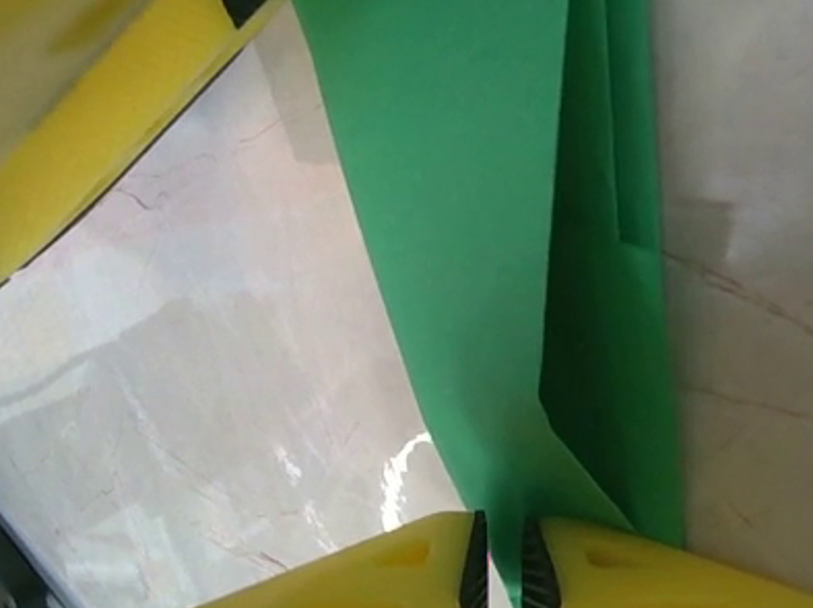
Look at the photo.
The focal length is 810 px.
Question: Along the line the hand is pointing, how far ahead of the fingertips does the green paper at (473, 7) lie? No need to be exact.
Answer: Approx. 1 cm.

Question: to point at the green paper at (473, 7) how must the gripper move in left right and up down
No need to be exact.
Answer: Left by 0 cm, up by 6 cm.

